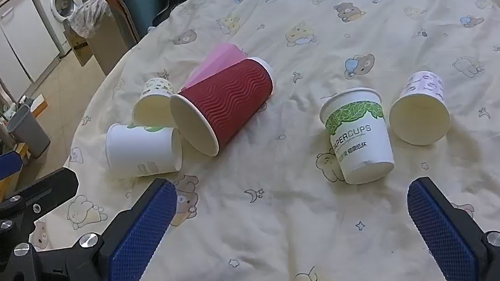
Hey, how wide's the white cup at pixel (352, 115) in meters? Reply in plain English.
Side to side, the width of the white cup at pixel (352, 115) is about 0.059 meters.
I need the width of the red ribbed cup at pixel (210, 111). (in meters) Reply in plain English.
For the red ribbed cup at pixel (210, 111), the width is 0.073 meters.
Is the white cup at pixel (352, 115) or the red ribbed cup at pixel (210, 111) the larger object? Reply in plain English.
Of the red ribbed cup at pixel (210, 111) and the white cup at pixel (352, 115), the one you would call bigger is the red ribbed cup.
Estimate the camera's range to the white cup at pixel (352, 115). (in meters) Reply in plain English.
Measured from the camera, the white cup at pixel (352, 115) is 0.278 meters away.
